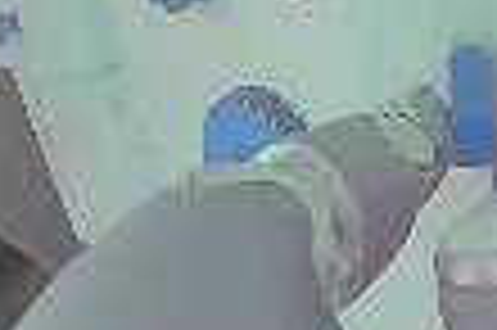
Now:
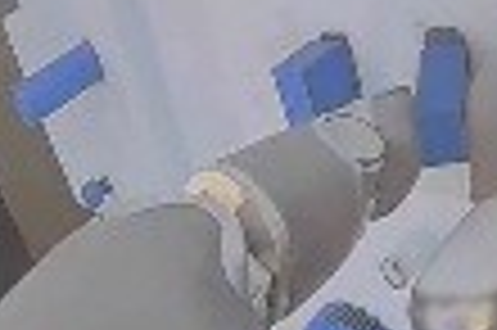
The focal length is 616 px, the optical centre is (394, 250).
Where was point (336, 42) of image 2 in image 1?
out of view
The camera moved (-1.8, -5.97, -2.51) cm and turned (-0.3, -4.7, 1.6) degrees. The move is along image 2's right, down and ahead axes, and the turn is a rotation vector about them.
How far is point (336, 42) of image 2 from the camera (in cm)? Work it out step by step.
In image 1: out of view, so can't triangulate
Depth ≈ 14.9 cm
